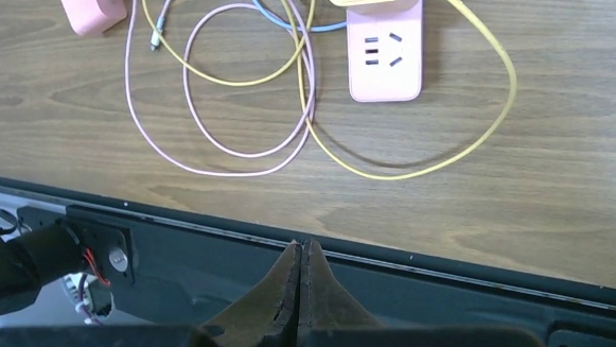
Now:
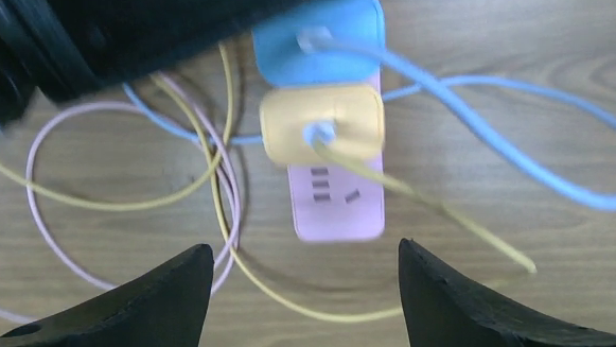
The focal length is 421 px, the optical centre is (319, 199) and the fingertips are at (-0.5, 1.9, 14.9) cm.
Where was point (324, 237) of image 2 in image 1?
[372, 98]
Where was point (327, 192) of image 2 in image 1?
[376, 58]
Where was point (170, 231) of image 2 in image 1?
[267, 106]
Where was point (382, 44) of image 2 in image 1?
out of view
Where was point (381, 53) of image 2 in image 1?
out of view
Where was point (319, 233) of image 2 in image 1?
[368, 94]
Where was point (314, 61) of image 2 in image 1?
out of view
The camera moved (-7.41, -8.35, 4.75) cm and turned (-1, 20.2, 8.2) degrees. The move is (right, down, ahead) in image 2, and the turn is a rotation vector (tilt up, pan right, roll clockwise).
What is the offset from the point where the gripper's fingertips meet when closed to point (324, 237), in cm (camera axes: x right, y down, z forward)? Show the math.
Match in image 1: (372, 98)
Lens distortion: small
Without the rotation = (372, 98) rotated by (1, -20.2, -8.2) degrees = (206, 92)
Parallax in y = 92 − 237 = -145 px
Pixels from centre = 92 − 199 = -107 px
Depth = (focal length × move down − pixels from centre × move ahead) ÷ parallax = (421 × (-8.35) − (-107) × 4.75) ÷ (-145) = (-3515.35 − (-508.25)) ÷ (-145) = -3007.1 ÷ (-145) = 20.7 cm
Right of the camera = (x − centre x) × depth ÷ focal length = (324 − 319) × 20.7 ÷ 421 = 0.2 cm
Down from the camera = (y − centre y) × depth ÷ focal length = (237 − 199) × 20.7 ÷ 421 = 1.9 cm
From the fingertips = (right, down, depth) − fingertips = (0.2, 1.9, 20.7) − (-0.5, 1.9, 14.9) = (0.7, 0.0, 5.8) cm
Is that point where the fingertips would close? no
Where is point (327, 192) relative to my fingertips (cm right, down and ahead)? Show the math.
Match in image 1: (376, 58)
Lens distortion: small
Without the rotation = (376, 58) rotated by (1, -20.2, -8.2) degrees = (204, 50)
Parallax in y = 50 − 192 = -142 px
Pixels from centre = 50 − 199 = -149 px
Depth = (focal length × move down − pixels from centre × move ahead) ÷ parallax = (421 × (-8.35) − (-149) × 4.75) ÷ (-142) = (-3515.35 − (-707.75)) ÷ (-142) = -2807.6 ÷ (-142) = 19.8 cm
Right of the camera = (x − centre x) × depth ÷ focal length = (327 − 319) × 19.8 ÷ 421 = 0.4 cm
Down from the camera = (y − centre y) × depth ÷ focal length = (192 − 199) × 19.8 ÷ 421 = -0.3 cm
From the fingertips = (right, down, depth) − fingertips = (0.4, -0.3, 19.8) − (-0.5, 1.9, 14.9) = (0.9, -2.2, 4.9) cm
Is that point where the fingertips would close? no
